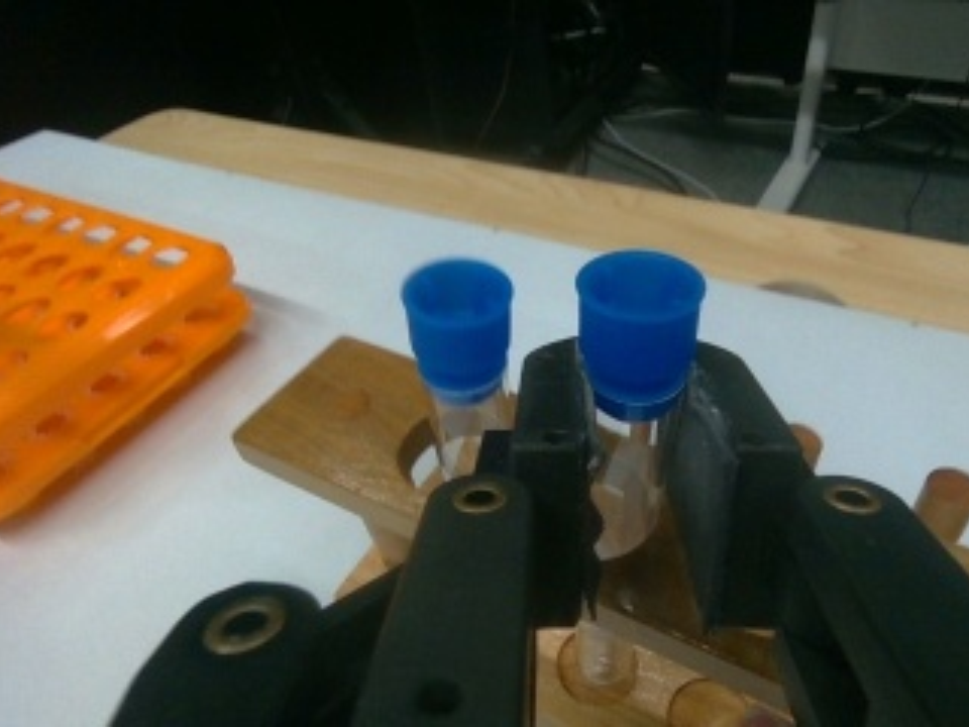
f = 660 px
### After the cap at (640, 289) and the test tube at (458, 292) trade places, the cap at (640, 289) ends up on which side of where it started in the image, right or left?
left

### After rotating this photo by 360 degrees, is the test tube to the left or right of the cap at (640, 289)?
left

